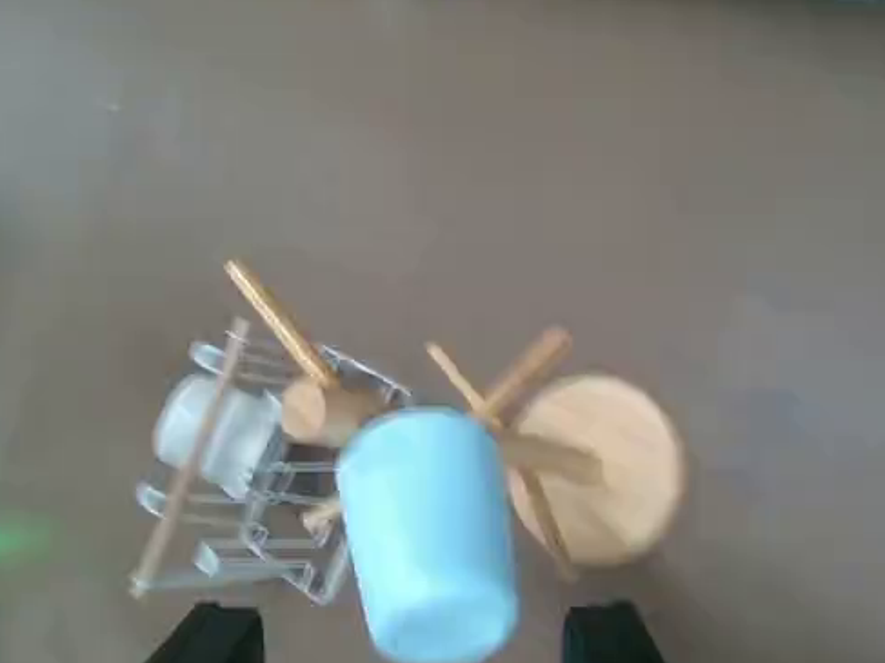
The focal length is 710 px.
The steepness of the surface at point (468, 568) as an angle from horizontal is 59°.
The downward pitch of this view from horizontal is 55°.
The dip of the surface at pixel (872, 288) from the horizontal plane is 0°.
